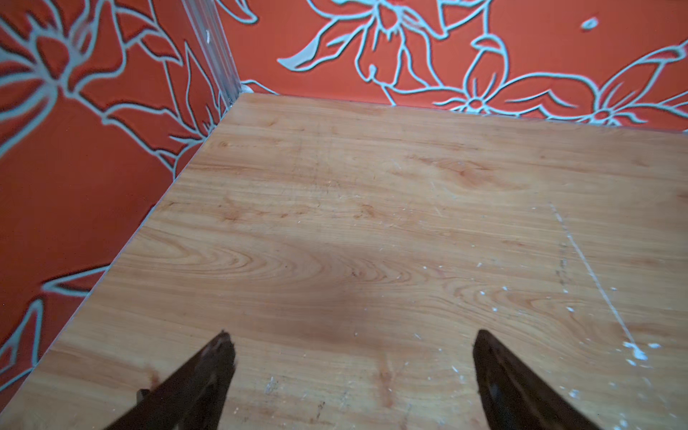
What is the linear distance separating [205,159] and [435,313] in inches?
15.30

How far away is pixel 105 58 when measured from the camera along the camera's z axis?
298mm

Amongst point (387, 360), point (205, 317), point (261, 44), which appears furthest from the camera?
point (261, 44)

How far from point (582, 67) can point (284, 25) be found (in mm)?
522

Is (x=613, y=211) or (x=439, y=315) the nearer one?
(x=439, y=315)

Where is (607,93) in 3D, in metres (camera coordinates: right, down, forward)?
(0.462, -0.190, 0.432)

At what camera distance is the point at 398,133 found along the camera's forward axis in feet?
1.40

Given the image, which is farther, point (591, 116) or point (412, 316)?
point (591, 116)

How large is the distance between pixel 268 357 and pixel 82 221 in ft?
0.91

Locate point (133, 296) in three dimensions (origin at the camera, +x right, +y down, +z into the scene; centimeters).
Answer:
(-23.5, 9.1, 26.2)

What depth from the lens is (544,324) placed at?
0.25 m

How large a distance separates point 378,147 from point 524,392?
36.8 centimetres

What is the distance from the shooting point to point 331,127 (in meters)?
0.44

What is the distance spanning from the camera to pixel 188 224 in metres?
0.32

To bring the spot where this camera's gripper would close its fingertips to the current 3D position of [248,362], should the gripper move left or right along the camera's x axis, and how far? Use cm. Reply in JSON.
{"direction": "left", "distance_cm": 9.4}

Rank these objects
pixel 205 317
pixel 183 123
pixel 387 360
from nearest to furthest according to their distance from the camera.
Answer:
pixel 387 360
pixel 205 317
pixel 183 123

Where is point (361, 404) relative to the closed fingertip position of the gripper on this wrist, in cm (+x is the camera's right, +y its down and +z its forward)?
(1.1, 10.9, 11.6)

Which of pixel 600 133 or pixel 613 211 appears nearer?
pixel 613 211

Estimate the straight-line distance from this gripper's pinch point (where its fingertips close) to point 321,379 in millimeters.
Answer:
160

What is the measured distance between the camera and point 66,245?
27.5 centimetres

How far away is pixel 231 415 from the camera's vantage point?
0.20m

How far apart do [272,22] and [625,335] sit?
625mm

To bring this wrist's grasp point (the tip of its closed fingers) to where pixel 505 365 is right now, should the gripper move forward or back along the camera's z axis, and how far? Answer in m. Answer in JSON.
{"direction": "back", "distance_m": 0.022}

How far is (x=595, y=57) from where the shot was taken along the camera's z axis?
0.40 m

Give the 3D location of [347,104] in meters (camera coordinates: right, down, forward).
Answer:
(-0.004, -0.191, 0.481)

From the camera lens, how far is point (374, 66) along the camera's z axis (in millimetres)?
461

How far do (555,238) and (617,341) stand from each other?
0.363ft
